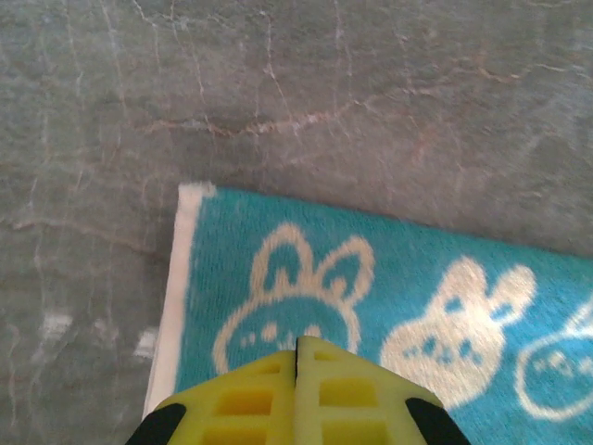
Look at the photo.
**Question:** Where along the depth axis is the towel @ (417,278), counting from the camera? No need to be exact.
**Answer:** Relative to the camera, the towel @ (417,278) sits at a depth of 0.12 m.

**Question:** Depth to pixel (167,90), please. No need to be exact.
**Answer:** The z-distance from the camera to pixel (167,90) is 0.11 m.

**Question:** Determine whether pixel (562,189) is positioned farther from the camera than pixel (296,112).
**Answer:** Yes.

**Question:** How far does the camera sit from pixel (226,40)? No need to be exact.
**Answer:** The range from the camera to pixel (226,40) is 0.11 m.

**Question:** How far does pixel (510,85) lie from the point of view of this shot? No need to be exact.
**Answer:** The range from the camera to pixel (510,85) is 0.13 m.

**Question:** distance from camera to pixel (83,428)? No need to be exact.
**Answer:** From the lens, pixel (83,428) is about 0.12 m away.

